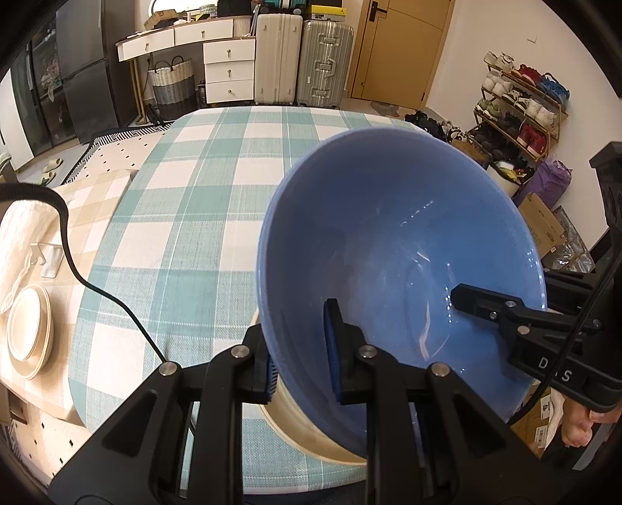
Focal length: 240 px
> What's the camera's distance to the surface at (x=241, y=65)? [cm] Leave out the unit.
115
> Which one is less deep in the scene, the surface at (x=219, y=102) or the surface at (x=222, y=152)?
surface at (x=222, y=152)
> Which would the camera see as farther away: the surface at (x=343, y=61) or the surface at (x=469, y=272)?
surface at (x=343, y=61)
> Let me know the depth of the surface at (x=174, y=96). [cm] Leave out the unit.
121
